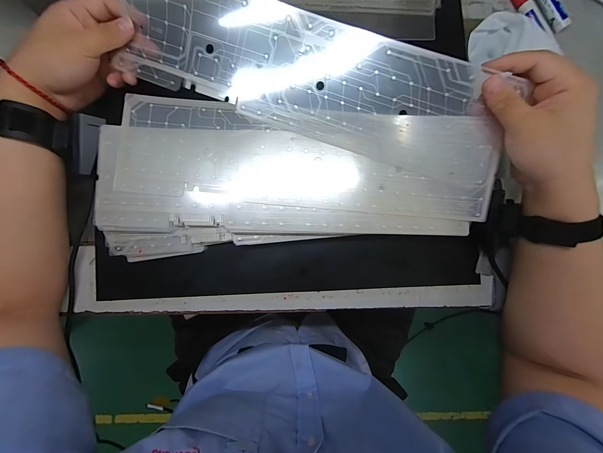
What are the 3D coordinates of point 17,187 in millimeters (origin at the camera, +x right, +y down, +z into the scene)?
(-285, -39, 258)

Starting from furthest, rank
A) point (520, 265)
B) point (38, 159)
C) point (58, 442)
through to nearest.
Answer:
point (520, 265), point (38, 159), point (58, 442)

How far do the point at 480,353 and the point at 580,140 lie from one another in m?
0.53

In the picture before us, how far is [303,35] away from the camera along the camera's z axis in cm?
26.4

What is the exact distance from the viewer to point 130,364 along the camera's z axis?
1.02 metres

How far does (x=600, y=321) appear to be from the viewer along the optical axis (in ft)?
0.89

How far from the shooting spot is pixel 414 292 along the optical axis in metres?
0.33

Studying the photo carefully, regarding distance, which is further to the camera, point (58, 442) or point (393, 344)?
point (393, 344)

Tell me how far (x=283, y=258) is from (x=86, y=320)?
98.9 cm

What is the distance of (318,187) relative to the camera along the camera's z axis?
0.29 metres

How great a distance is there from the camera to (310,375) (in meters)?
0.36

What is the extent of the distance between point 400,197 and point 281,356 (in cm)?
27.8

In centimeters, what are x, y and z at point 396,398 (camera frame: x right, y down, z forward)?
(11.8, 21.4, 32.1)

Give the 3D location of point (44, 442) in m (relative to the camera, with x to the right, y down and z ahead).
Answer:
(-0.181, 0.152, 0.182)

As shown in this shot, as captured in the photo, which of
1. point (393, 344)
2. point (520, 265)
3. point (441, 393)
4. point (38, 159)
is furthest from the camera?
point (441, 393)

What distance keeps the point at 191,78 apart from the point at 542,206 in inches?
15.39

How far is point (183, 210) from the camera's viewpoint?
287 millimetres

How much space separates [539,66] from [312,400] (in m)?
0.43

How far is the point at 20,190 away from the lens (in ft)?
0.85

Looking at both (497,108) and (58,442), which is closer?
(58,442)

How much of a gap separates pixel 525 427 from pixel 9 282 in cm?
52.7

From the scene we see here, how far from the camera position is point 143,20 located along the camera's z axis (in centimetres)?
27.5

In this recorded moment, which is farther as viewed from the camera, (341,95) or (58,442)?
(341,95)
